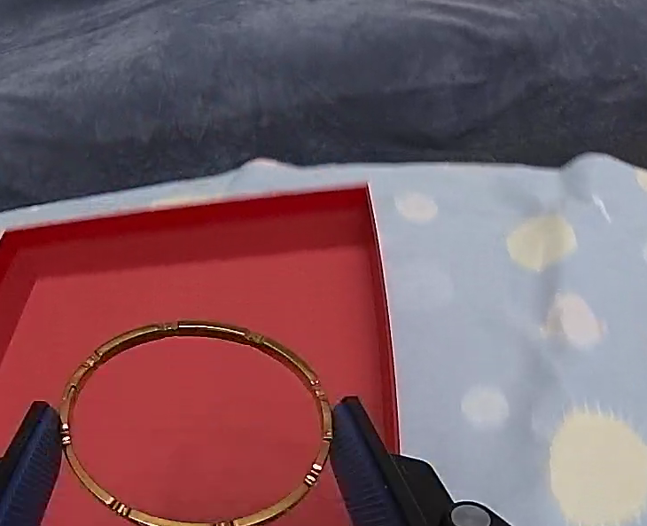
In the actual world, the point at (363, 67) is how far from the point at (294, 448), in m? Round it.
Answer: They're about 0.62 m apart.
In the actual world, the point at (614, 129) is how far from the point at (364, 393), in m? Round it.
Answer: They're about 0.75 m apart.
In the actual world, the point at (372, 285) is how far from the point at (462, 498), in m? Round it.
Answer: They're about 0.13 m apart.
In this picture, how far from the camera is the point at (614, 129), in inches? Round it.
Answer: I'd estimate 31 in.
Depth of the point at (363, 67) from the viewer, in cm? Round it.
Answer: That's 75 cm.
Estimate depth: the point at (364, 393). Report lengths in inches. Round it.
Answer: Roughly 11 in from the viewpoint.
